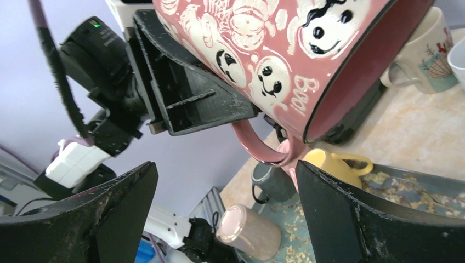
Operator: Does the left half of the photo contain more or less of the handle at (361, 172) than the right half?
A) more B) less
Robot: B
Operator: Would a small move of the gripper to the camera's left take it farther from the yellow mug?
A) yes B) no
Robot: A
